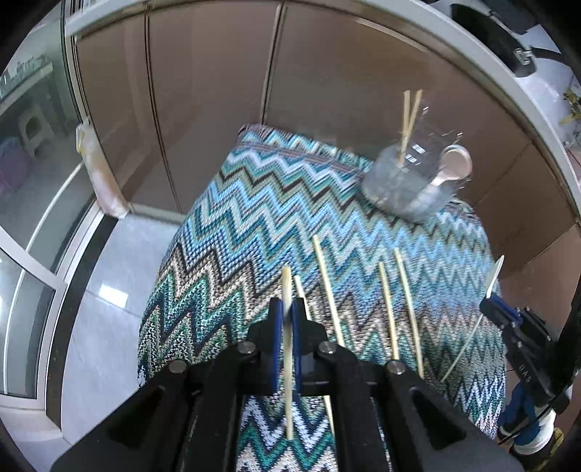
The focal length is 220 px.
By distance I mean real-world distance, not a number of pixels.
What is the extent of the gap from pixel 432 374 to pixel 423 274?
0.497ft

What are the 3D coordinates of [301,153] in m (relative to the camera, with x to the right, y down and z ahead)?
(0.024, -0.159, 0.367)

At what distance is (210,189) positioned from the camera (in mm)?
298

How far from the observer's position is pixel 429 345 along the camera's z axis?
0.237 meters

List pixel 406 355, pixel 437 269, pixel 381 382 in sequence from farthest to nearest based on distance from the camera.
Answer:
pixel 437 269 > pixel 406 355 > pixel 381 382

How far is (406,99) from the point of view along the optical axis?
271mm

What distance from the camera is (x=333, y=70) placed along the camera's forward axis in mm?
274

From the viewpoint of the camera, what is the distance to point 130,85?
30.1 centimetres

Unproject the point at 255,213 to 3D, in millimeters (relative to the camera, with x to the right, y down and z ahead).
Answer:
(-42, -40, 285)

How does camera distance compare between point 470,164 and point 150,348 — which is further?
point 470,164

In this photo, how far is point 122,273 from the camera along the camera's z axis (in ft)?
2.139

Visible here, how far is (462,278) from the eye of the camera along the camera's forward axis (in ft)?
0.997

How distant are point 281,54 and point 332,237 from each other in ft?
1.006

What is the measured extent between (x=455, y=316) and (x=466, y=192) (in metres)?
0.334

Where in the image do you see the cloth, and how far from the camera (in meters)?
[254,225], 0.276 meters

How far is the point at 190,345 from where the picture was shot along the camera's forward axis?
0.633 feet

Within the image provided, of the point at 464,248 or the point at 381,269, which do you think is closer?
the point at 381,269

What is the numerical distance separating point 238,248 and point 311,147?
0.250 m

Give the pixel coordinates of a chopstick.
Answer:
[288, 349]
